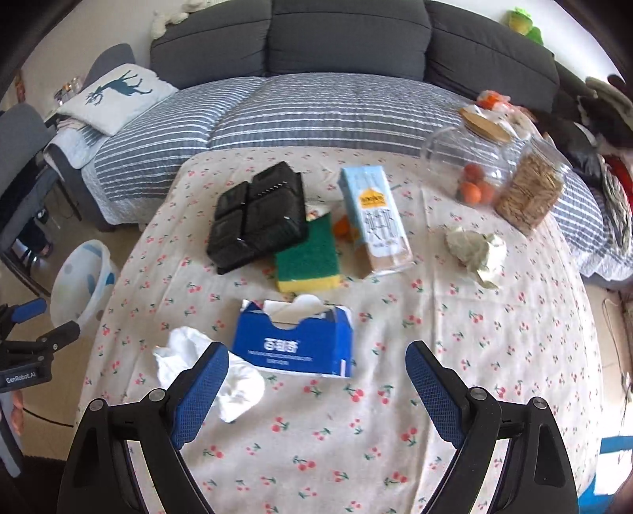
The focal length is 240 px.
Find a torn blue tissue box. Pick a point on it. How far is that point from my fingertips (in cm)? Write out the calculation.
Where the fingertips would meet: pixel (320, 345), depth ≈ 12.9 cm
Torn blue tissue box: pixel (292, 344), depth ≈ 20.0 cm
Forward = object depth − fingertip depth = 20.0 − 12.9 = 7.1 cm
Right of the fingertips ≈ -2.2 cm
Down from the fingertips ≈ 1.9 cm
Distance = √(forward² + right² + down²) = √(7.1² + (-2.2)² + 1.9²) = 7.7 cm
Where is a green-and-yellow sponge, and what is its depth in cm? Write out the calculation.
Pixel: (308, 257)
Opposite edges: (274, 261), (336, 250)
Size in the image = √((336 − 274)² + (261 − 250)²) = 63 px
Actual size ≈ 6.1 cm
Distance = focal length × actual size ÷ size in the image = 240 × 6.1 ÷ 63 = 23.2 cm
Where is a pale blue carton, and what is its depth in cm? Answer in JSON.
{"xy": [373, 218], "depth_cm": 23.0}
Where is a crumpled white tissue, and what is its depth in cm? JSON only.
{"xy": [243, 390], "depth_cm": 17.1}
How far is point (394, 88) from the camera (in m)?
0.495
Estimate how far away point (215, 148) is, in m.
0.420
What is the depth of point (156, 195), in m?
0.529
